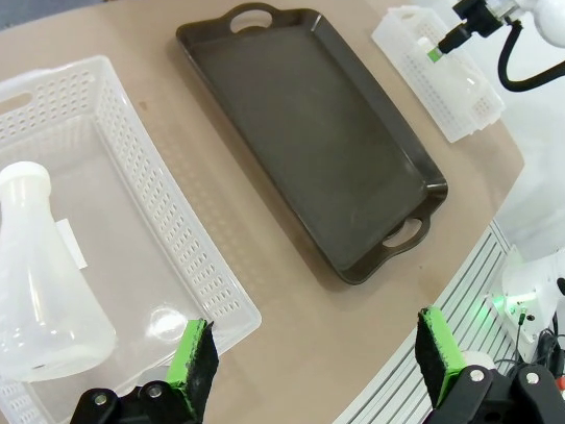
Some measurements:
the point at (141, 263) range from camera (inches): 13.2
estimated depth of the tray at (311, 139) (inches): 19.3
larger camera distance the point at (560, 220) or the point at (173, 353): point at (560, 220)
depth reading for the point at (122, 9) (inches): 16.9
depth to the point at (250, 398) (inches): 13.1
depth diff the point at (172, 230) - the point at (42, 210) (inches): 2.7
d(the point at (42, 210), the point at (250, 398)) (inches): 10.0
